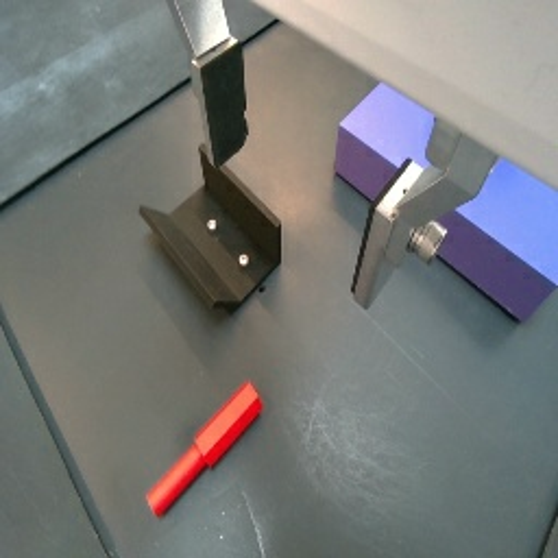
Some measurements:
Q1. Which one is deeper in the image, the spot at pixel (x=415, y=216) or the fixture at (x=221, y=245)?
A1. fixture at (x=221, y=245)

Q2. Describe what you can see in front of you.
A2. A dark, scratched work surface holds a red stepped peg, a black angled bracket with two screws, and a long blue-purple block. My two metal gripper fingers with dark pads reach into the view from above.

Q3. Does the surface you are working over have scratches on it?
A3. Yes, it does.

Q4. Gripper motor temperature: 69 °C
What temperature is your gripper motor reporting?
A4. My gripper motor is reporting 69 °C.

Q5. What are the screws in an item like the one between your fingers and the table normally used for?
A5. Screws are normally used to fasten parts together or hold something in place.

